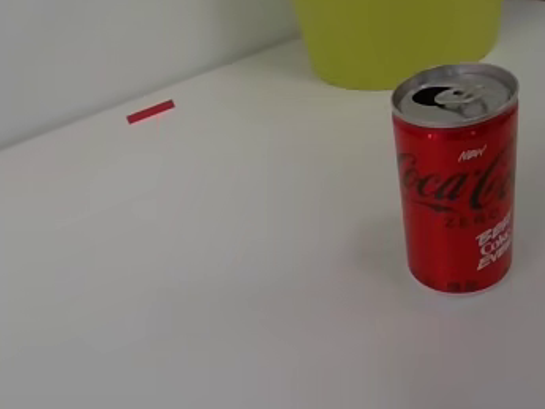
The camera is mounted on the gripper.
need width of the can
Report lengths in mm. About 49 mm.
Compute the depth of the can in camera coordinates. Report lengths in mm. About 265 mm.
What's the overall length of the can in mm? About 108 mm.
